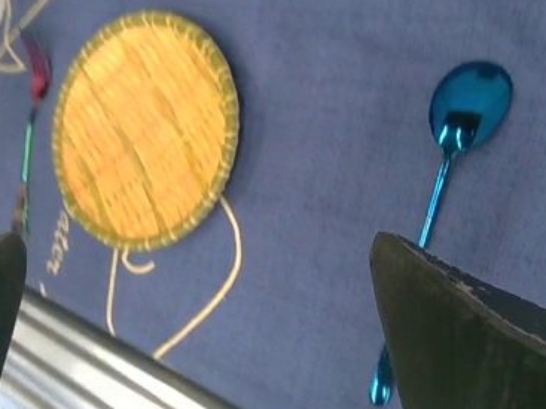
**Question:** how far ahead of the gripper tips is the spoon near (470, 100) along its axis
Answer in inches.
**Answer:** 6 in in the pointing direction.

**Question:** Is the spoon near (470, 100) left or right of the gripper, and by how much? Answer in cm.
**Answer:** Close to 15 cm to the right.

